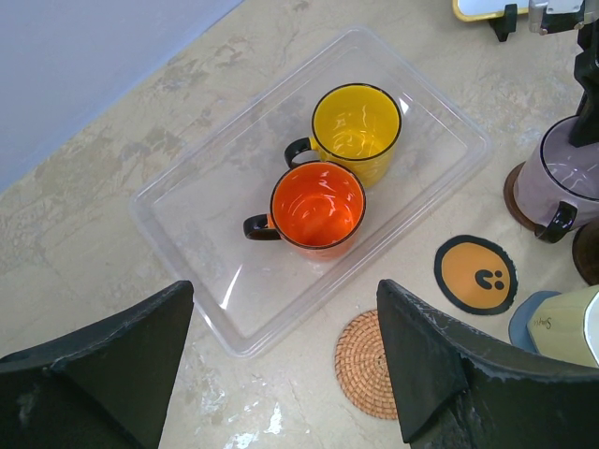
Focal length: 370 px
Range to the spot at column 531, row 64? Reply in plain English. In camera coordinates, the spot at column 531, row 64 has a depth of 18 inches.
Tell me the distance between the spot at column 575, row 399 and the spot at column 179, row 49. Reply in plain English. The distance from the spot at column 575, row 399 to the spot at column 179, row 49 is 23 inches.
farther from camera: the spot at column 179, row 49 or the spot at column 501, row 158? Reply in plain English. As for the spot at column 179, row 49 and the spot at column 501, row 158, the farther away is the spot at column 179, row 49.
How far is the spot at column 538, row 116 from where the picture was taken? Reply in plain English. Seen from the camera, the spot at column 538, row 116 lies at a depth of 17 inches.
